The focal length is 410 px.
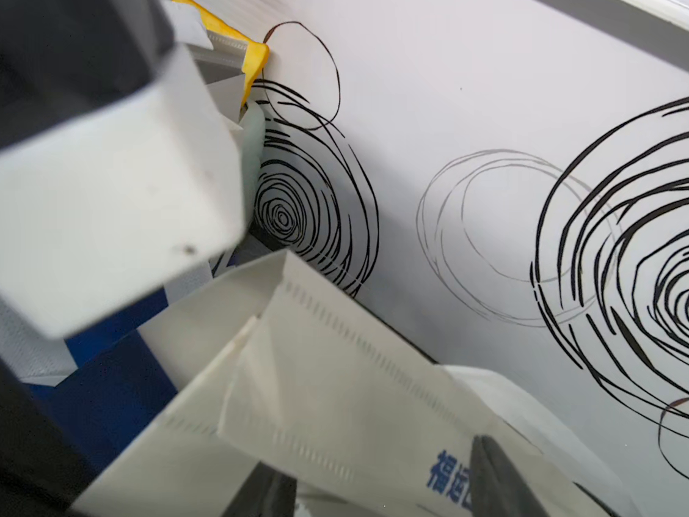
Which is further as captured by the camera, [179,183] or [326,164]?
[326,164]

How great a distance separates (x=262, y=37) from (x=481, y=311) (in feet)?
1.311

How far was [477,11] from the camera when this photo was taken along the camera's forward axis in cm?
33.2

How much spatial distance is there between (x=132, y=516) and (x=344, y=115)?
42.1cm

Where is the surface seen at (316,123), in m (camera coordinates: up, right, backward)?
(0.155, -0.032, -0.494)

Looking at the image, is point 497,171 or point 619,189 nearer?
point 619,189

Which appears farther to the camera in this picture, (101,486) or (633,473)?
(633,473)

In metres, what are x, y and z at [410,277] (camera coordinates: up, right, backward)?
(-0.020, 0.085, -0.515)

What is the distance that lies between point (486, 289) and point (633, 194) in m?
0.178

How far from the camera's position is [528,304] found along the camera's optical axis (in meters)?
0.438

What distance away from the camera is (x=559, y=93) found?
1.065 ft

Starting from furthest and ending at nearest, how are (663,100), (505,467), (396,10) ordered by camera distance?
(396,10) → (663,100) → (505,467)

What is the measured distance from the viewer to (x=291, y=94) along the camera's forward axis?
1.630 feet

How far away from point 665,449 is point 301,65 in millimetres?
559

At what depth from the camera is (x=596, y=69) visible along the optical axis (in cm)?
30.0

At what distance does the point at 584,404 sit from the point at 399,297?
0.242 m

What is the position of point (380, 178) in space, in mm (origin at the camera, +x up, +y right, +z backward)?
(89, 44, -477)

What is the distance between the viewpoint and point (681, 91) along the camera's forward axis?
0.901 feet

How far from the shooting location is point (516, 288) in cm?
43.7

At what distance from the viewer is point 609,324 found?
1.291 feet

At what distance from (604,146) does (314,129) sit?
0.318 metres

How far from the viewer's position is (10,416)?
3.75 inches

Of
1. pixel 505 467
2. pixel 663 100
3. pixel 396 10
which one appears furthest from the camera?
pixel 396 10
